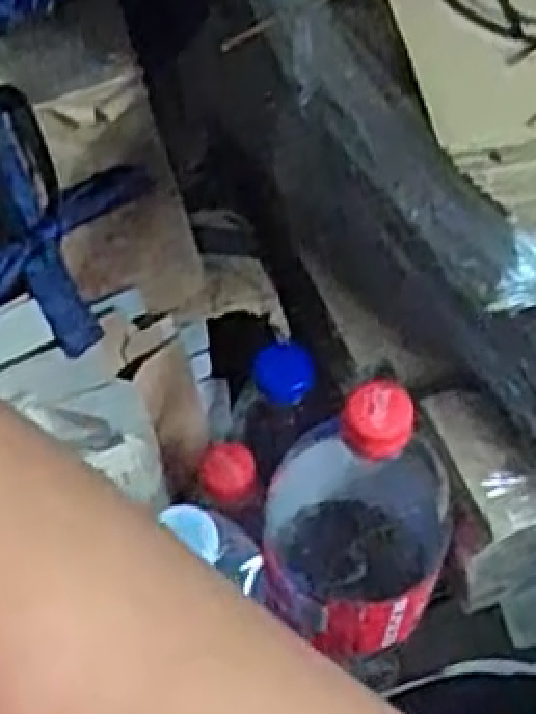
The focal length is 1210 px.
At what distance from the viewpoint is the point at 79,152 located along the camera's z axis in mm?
537

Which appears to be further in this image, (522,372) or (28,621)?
(522,372)

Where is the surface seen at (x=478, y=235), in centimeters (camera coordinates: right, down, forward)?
(6.8, -3.8, 40.5)

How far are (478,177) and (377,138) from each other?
0.177ft

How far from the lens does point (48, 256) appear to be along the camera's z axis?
1.813 feet

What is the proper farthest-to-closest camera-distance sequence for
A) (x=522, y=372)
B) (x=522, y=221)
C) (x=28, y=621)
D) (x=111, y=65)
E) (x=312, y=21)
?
(x=522, y=372) → (x=111, y=65) → (x=312, y=21) → (x=522, y=221) → (x=28, y=621)

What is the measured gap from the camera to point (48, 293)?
1.859 ft

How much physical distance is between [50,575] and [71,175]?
13.37 inches

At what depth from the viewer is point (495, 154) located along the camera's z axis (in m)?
0.39

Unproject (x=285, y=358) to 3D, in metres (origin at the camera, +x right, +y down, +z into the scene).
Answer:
(0.009, 0.001, 0.653)

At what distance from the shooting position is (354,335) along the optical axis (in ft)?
2.16

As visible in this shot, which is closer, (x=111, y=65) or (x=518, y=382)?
(x=111, y=65)

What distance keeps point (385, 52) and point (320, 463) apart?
0.986ft

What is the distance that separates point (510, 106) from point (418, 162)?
3.7cm

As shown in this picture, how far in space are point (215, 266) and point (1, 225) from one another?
13.6cm

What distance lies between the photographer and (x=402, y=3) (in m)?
0.42

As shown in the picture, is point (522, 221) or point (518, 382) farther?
point (518, 382)

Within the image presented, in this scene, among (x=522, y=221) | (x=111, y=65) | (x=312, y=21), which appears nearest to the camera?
(x=522, y=221)

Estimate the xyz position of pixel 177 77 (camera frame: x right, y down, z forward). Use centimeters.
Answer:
(-4.5, -13.7, 61.7)

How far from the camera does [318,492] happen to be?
0.69 metres

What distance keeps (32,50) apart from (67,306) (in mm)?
114

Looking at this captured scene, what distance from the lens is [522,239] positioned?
15.71 inches

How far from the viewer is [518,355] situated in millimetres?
616
